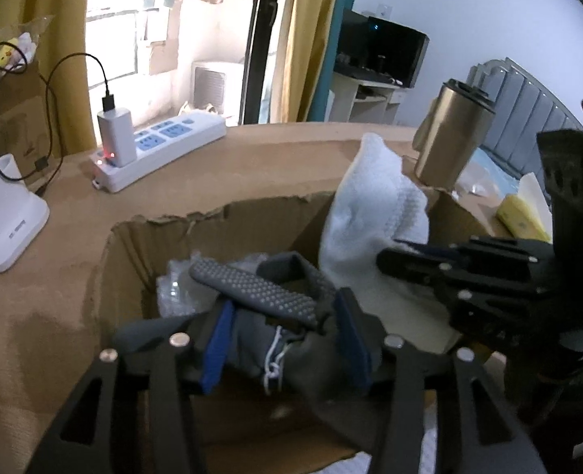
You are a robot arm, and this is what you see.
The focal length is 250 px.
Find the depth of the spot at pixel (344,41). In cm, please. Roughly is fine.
115 cm.
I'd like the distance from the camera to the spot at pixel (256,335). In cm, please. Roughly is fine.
That's 10 cm.
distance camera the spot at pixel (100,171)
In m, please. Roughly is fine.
It's 0.20 m away.
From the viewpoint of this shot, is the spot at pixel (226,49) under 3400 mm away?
yes
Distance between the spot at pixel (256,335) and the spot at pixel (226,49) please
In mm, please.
Somewhere around 2618 mm.
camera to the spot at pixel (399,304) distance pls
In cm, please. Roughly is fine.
15 cm from the camera.
